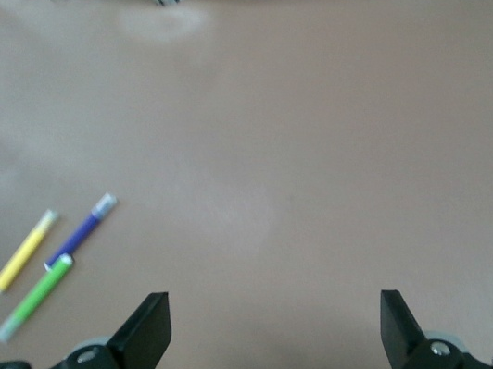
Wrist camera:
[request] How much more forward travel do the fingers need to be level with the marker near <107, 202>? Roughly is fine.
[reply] 0.35 metres
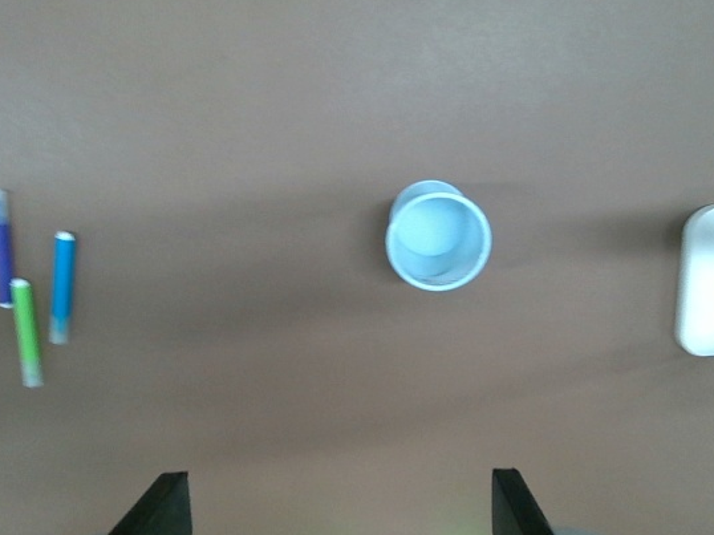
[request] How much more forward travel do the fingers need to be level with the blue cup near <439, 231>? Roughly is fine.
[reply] 0.38 metres
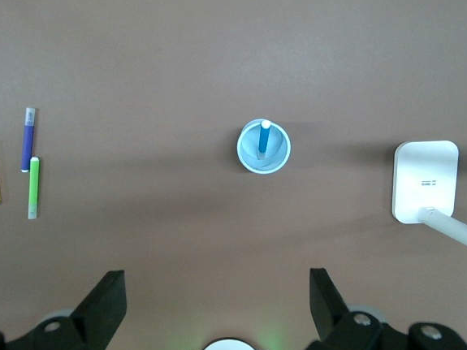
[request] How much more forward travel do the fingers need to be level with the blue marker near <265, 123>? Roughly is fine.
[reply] 0.36 metres
